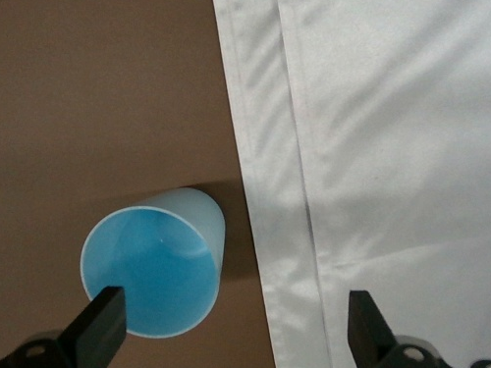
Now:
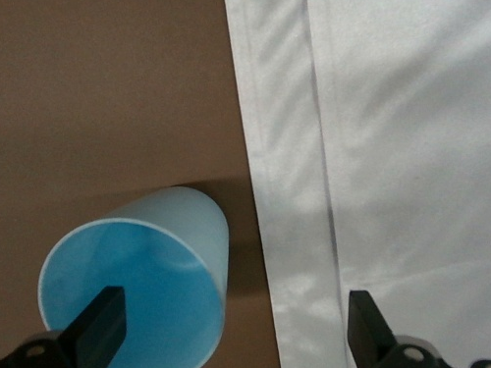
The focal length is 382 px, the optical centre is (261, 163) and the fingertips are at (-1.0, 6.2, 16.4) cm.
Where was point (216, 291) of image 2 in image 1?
[214, 270]
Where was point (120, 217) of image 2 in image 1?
[142, 204]
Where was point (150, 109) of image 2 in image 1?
[161, 126]
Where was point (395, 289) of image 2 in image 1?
[362, 270]
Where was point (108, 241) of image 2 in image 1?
[130, 227]
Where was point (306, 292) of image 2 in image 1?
[290, 274]
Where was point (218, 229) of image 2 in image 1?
[216, 219]
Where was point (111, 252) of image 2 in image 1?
[131, 237]
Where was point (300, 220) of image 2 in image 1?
[282, 214]
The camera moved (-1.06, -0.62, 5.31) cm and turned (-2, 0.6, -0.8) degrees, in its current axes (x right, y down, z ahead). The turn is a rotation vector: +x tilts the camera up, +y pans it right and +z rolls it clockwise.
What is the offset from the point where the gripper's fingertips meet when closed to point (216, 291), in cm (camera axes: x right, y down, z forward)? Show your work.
Match in image 1: (214, 270)
Lens distortion: small
Without the rotation = (214, 270) rotated by (2, -0.6, 0.8) degrees = (209, 255)
Shift in y = 255 − 291 = -36 px
Pixels from centre = 255 − 163 = 92 px
Depth = (focal length × move down − pixels from centre × move ahead) ÷ shift = (382 × (-0.62) − 92 × 5.31) ÷ (-36) = (-236.84 − 488.52) ÷ (-36) = -725.36 ÷ (-36) = 20.1 cm
Right of the camera = (x − centre x) × depth ÷ focal length = (216 − 261) × 20.1 ÷ 382 = -2.4 cm
Down from the camera = (y − centre y) × depth ÷ focal length = (291 − 163) × 20.1 ÷ 382 = 6.7 cm
Offset = (right, down, depth) − fingertips = (-2.4, 6.7, 20.1) − (-1.0, 6.2, 16.4) = (-1.4, 0.5, 3.7) cm
Would closing now pinch that exact spot? no
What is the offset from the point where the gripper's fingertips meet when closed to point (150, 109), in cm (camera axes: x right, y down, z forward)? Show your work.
Match in image 1: (161, 126)
Lens distortion: small
Without the rotation = (161, 126) rotated by (2, -0.6, 0.8) degrees = (157, 111)
Shift in x = 157 − 150 = 7 px, too small to triangulate
Depth by eye ≈ 21.8 cm
Right of the camera = (x − centre x) × depth ÷ focal length = (150 − 261) × 21.8 ÷ 382 = -6.3 cm
Down from the camera = (y − centre y) × depth ÷ focal length = (109 − 163) × 21.8 ÷ 382 = -3.1 cm
Offset = (right, down, depth) − fingertips = (-6.3, -3.1, 21.8) − (-1.0, 6.2, 16.4) = (-5.3, -9.3, 5.4) cm
Would closing now pinch that exact spot? no
